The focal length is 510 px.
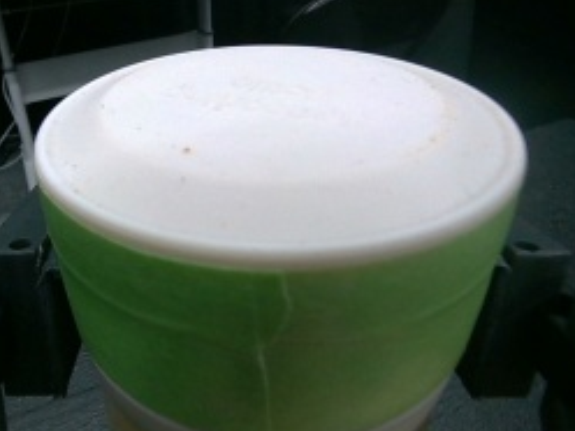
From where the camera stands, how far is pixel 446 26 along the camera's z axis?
1.221 meters

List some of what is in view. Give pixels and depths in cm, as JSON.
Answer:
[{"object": "white lid", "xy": [279, 144], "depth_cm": 6.8}]

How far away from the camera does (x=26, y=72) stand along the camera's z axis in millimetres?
1385

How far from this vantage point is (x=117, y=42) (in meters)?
1.590

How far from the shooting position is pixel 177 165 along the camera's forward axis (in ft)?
0.206

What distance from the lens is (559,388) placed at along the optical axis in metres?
0.081

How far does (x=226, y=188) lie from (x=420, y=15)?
1.130 meters

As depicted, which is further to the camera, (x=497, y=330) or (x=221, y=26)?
(x=221, y=26)

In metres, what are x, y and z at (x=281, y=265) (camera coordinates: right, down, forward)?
(-0.001, 0.005, 0.053)

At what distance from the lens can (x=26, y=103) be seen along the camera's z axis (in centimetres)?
142.3

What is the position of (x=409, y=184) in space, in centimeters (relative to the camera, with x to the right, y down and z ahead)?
(1.4, -0.4, 6.3)

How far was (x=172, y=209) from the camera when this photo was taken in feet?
0.185

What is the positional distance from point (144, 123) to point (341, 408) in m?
0.046

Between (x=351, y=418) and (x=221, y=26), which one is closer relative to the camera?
(x=351, y=418)

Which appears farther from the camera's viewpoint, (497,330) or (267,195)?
(497,330)

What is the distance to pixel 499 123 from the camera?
0.075m

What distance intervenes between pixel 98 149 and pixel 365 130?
3.7cm

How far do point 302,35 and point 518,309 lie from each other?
0.916 metres
